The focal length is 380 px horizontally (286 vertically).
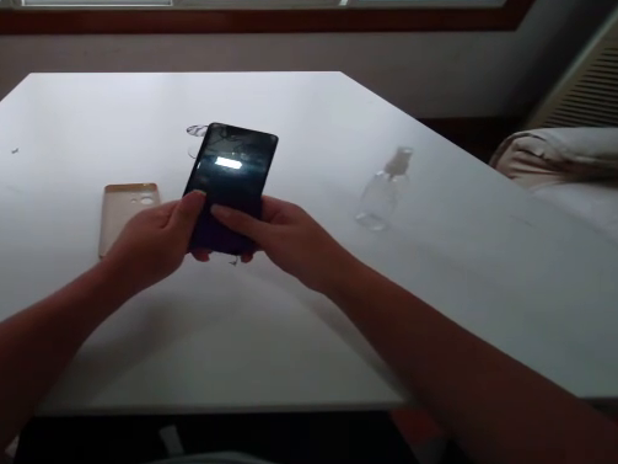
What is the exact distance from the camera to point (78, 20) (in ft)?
4.04

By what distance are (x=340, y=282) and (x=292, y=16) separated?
175.9 centimetres

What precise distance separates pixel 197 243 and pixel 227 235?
3.1 centimetres

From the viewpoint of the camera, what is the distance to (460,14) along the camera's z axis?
1972 mm

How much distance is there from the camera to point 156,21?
4.386ft

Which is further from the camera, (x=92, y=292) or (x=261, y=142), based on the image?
(x=261, y=142)

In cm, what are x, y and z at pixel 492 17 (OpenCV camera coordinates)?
(89.0, -137.0, 202.0)

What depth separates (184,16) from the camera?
1369mm

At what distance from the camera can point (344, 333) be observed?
439 millimetres

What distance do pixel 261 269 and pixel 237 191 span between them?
12.9 centimetres

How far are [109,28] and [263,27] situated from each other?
0.71m

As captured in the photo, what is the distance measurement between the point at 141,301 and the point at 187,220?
0.383ft

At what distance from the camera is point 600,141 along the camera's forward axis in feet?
5.09

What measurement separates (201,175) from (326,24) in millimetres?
1825

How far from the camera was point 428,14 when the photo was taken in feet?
6.19

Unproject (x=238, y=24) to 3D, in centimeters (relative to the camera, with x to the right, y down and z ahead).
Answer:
(-25.3, -119.8, 150.7)

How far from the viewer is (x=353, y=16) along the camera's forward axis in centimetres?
172.3

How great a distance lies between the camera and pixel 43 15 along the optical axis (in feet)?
3.80

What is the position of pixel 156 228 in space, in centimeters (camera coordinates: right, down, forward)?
(-12.8, 0.3, 32.8)
